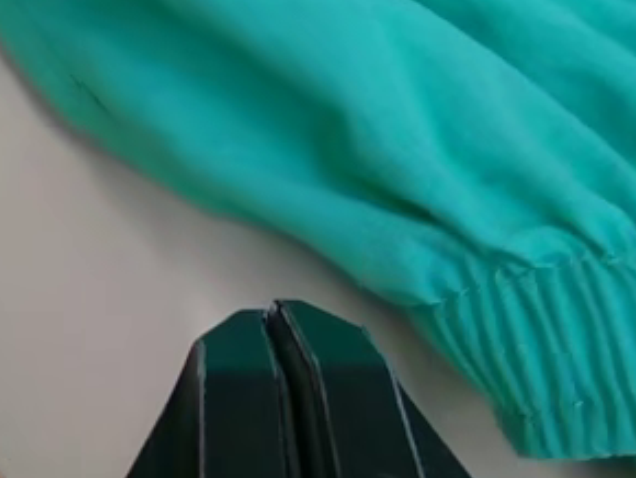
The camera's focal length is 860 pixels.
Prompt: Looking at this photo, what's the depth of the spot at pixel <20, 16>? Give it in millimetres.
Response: 158mm

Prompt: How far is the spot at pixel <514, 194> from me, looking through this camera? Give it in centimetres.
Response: 12cm

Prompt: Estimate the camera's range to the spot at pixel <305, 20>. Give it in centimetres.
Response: 13cm

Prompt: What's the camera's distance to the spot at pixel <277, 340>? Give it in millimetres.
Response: 84mm

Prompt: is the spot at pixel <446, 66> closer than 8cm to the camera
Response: no

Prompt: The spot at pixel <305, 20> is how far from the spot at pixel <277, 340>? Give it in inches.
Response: 2in

